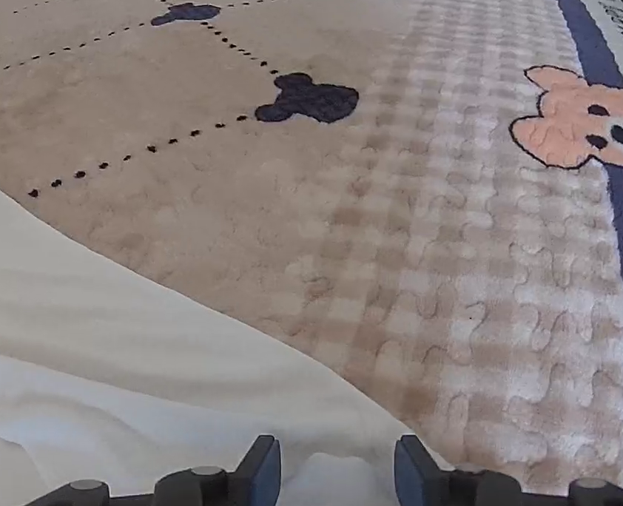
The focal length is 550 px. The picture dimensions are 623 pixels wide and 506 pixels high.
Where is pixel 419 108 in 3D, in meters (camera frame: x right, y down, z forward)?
(0.066, -0.090, 0.327)

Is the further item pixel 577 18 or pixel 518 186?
pixel 577 18

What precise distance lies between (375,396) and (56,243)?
170 millimetres

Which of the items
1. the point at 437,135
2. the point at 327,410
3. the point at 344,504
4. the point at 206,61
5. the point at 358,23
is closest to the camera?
the point at 344,504

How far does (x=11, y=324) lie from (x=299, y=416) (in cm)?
14.0

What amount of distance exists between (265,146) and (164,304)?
0.122m

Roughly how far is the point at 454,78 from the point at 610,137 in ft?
0.370

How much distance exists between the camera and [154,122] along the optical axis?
331 mm

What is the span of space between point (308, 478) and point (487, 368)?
8.5 centimetres

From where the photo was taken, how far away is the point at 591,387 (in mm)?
187

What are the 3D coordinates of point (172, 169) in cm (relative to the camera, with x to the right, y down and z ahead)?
(-7.6, -4.7, 29.4)

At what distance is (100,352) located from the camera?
0.667 feet

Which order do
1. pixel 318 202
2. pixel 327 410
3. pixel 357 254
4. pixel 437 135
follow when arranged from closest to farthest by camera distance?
pixel 327 410 < pixel 357 254 < pixel 318 202 < pixel 437 135

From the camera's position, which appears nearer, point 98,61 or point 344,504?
point 344,504

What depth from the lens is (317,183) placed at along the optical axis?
0.279 metres

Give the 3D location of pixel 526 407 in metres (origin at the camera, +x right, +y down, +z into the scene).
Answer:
(0.078, 0.055, 0.184)

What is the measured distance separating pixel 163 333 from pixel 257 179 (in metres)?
0.106

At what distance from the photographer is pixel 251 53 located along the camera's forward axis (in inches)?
15.59

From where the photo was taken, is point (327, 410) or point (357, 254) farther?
point (357, 254)

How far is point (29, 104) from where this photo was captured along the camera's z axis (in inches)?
14.36

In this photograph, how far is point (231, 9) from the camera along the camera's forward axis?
1.560ft

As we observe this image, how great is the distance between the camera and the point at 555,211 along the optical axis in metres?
0.257

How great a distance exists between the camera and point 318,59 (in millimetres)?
381
